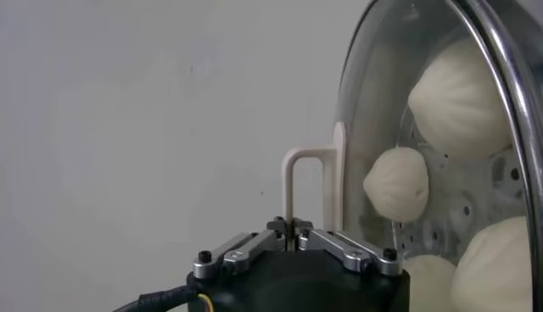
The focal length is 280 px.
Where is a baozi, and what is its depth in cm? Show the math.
Pixel: (396, 178)
Endpoints: (395, 147), (395, 220)
Apparent size = 220 − 147 = 73 px
Real size ≈ 7.1 cm
Depth = focal length × real size / apparent size = 280 × 7.1 / 73 = 27.2 cm
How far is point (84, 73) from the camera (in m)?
0.50
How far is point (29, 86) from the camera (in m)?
0.51
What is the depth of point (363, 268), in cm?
15.1
